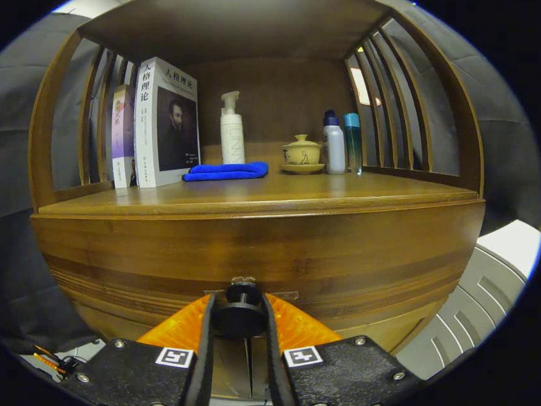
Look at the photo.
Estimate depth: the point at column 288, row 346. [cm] Somewhere near 7.4cm.
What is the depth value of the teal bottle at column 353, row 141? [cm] 39.4cm, roughly.
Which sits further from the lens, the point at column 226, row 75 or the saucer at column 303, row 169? That's the point at column 226, row 75.
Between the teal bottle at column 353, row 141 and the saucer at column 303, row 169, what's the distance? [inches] roughly 5.4in
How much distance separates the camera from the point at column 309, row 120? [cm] About 48.1cm from the camera.
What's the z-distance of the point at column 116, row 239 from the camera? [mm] About 138mm.
